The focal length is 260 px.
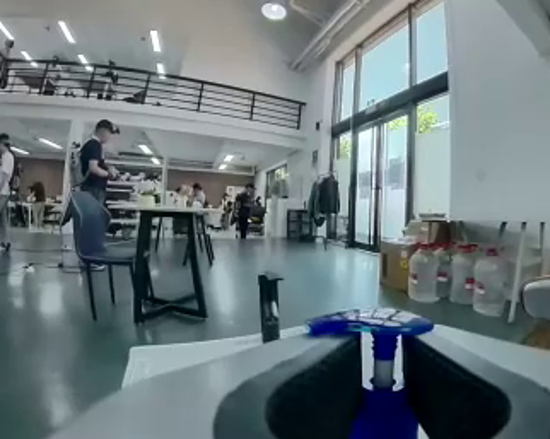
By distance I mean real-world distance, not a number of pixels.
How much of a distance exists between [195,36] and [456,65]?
612.2 cm

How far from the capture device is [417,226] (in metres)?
2.51

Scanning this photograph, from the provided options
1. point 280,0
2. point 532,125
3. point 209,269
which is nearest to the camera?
point 532,125

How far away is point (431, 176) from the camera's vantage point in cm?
302.5

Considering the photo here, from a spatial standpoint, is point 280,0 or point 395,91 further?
point 280,0

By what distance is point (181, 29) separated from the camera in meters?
5.71

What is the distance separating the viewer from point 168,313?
1.91 metres

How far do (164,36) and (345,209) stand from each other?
6147mm

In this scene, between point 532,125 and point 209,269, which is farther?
point 209,269

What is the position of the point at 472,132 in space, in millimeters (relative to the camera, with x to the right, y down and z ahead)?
(2026, -930, 2065)

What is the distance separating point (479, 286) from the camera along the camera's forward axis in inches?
60.87

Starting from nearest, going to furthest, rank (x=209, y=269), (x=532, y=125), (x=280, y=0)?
(x=532, y=125) → (x=209, y=269) → (x=280, y=0)

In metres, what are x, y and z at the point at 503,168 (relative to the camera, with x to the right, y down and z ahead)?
(2.110, -0.466, 1.751)

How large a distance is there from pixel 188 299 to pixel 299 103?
5.79 meters

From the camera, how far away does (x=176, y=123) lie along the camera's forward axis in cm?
571.6

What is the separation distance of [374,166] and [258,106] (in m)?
3.56

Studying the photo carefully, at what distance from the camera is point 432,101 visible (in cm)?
292.2

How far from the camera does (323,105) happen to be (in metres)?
5.47

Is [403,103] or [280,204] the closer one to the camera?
[403,103]

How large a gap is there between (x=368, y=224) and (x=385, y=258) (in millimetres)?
1985

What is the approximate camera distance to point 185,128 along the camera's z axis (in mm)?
5768

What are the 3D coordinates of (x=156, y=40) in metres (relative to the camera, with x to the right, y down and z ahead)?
(-3.467, -4.486, 6.141)

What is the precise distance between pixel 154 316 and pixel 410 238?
2.36 metres
